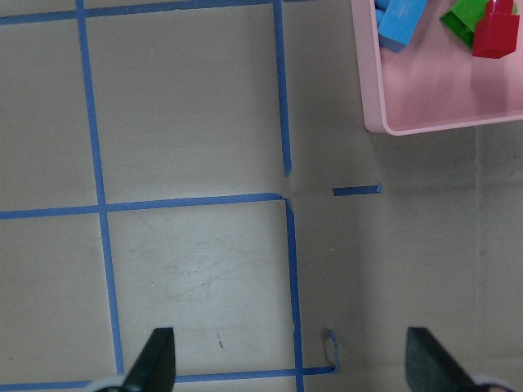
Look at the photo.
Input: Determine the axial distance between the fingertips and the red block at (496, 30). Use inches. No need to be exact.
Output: 10 in
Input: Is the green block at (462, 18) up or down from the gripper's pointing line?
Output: up
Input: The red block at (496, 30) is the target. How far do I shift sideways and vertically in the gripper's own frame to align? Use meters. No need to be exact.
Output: right: 0.23 m, up: 0.20 m
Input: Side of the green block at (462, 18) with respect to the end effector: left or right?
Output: right
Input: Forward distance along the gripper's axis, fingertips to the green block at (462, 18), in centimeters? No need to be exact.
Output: 29 cm
